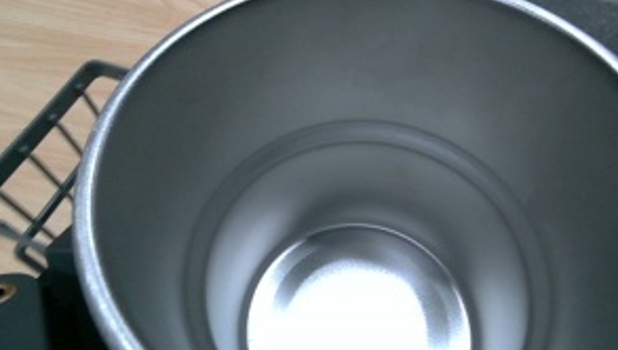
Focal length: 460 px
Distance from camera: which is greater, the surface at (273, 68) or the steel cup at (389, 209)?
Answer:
The steel cup at (389, 209).
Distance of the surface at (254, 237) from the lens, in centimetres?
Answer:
10.2 cm.
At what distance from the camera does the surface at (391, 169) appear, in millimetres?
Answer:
That's 98 mm.
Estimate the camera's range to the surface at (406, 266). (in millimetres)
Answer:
111 mm or so.
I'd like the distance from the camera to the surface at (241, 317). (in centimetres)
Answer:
The surface at (241, 317) sits about 10.5 cm away.
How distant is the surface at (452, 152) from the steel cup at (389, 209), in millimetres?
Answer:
About 24 mm apart.
